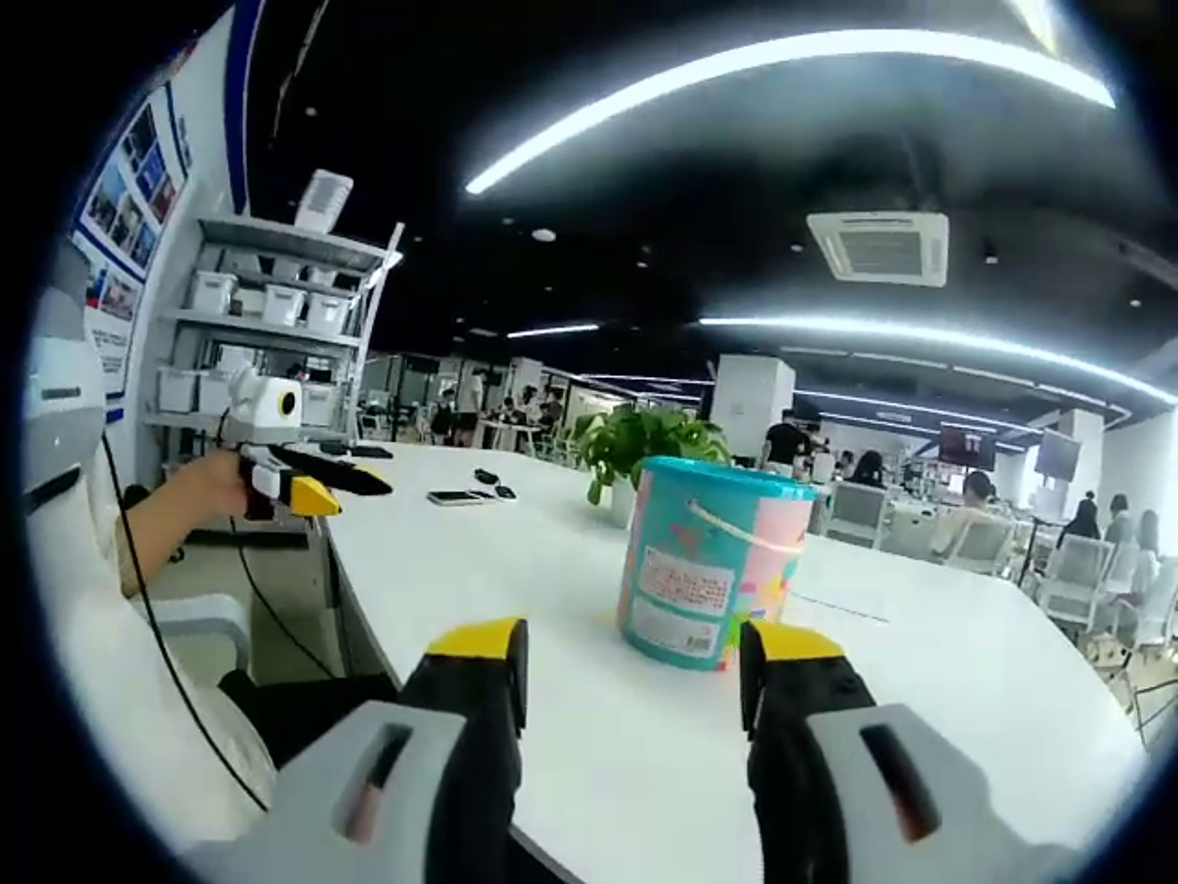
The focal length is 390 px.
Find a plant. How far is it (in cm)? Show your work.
Pixel: (615, 441)
Edge pixels: (584, 461), (709, 422)
Size in the image = sqrt((709 - 584)^2 + (461 - 422)^2) = 131 px
Actual size ≈ 30.0 cm
Depth = focal length * actual size / size in the image = 390 * 30.0 / 131 = 89.3 cm
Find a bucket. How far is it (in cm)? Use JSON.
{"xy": [718, 533], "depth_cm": 33.7}
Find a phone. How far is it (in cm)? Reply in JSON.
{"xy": [448, 498], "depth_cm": 81.7}
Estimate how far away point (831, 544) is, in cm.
100.7
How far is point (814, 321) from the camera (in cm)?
372.1
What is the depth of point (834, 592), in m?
0.609
